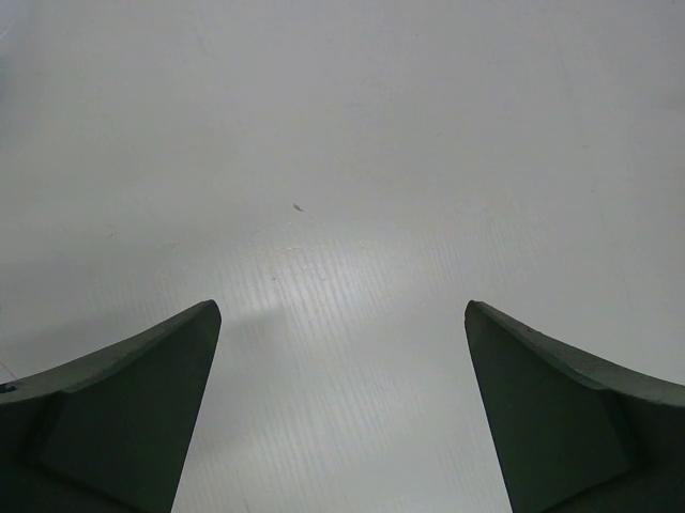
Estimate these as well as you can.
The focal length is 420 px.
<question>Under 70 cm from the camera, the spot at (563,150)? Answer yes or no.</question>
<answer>yes</answer>
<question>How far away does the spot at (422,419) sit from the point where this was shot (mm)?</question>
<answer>approx. 300 mm</answer>
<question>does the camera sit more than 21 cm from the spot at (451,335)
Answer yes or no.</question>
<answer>yes</answer>
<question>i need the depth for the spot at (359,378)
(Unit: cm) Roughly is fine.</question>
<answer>approx. 28 cm</answer>
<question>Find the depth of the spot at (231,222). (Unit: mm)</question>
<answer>approx. 263 mm</answer>
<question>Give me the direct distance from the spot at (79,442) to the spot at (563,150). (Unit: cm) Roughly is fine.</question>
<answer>approx. 42 cm</answer>
